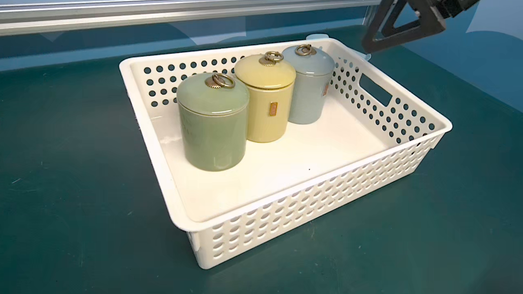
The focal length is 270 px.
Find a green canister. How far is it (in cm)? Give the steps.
Location: (213, 97)
Edge pixels: (213, 74), (213, 170)
Size in pixels = 170 - 74 = 96 px
Real size ≈ 10.3 cm
Depth = focal length × real size / size in pixels = 270 × 10.3 / 96 = 29.0 cm
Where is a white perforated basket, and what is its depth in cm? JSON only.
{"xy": [335, 158], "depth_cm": 37.6}
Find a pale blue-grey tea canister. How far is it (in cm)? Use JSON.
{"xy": [313, 63], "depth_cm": 36.6}
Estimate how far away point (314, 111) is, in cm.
41.0
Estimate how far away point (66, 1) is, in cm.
42.5
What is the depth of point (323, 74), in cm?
36.9
